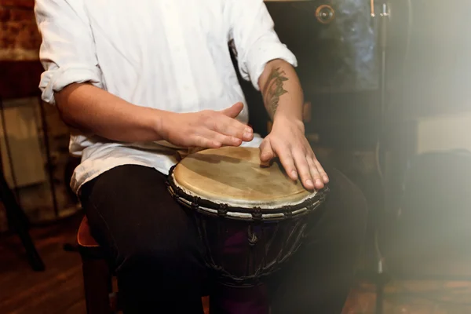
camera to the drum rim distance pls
Approximately 1.29 metres.
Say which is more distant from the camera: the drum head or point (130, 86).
Point (130, 86) lies farther out.
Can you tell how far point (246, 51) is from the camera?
Around 1.78 metres.
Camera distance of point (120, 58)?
1.62 metres, roughly.
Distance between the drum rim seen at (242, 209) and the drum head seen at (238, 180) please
Estimated: 0.10 metres.
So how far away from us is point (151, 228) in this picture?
1.30 metres.
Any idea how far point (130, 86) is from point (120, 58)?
I get 0.07 metres.
